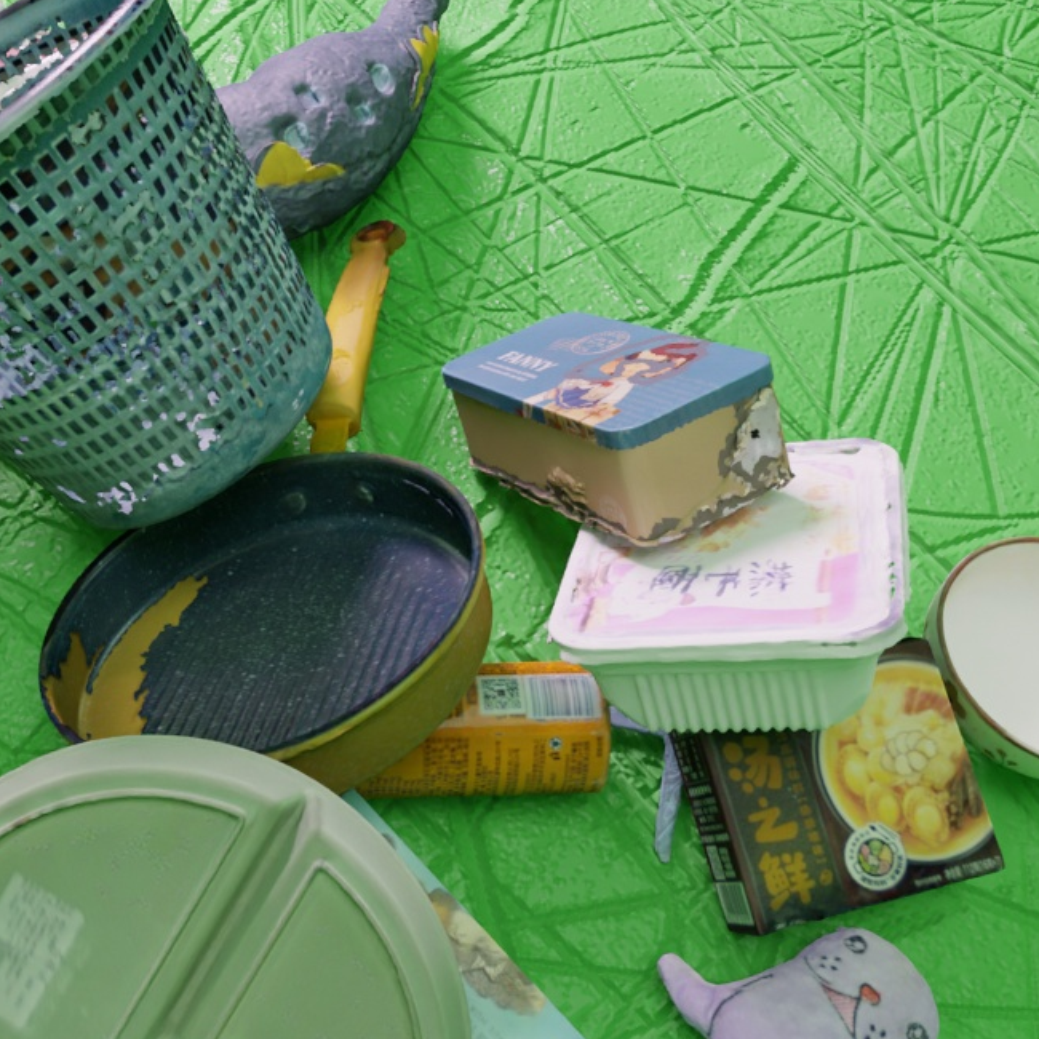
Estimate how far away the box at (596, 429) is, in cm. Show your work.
Edge pixels: (445, 382), (789, 460)
True size ~ 16.6 cm
Apparent size = sqrt((789 - 445)**2 + (460 - 382)**2) = 353 px
Focal length ~ 1470 px
Depth = focal length * true size / apparent size = 1470 * 16.6 / 353 = 69.1 cm
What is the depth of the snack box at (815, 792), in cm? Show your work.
Edge pixels: (699, 840), (967, 749)
True size ~ 12.4 cm
Apparent size = sqrt((967 - 699)**2 + (840 - 749)**2) = 283 px
Depth = focal length * true size / apparent size = 1470 * 12.4 / 283 = 64.4 cm
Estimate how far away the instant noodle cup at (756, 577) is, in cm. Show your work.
Edge pixels: (557, 591), (908, 589)
True size ~ 15.1 cm
Apparent size = sqrt((908 - 557)**2 + (591 - 589)**2) = 351 px
Depth = focal length * true size / apparent size = 1470 * 15.1 / 351 = 63.2 cm
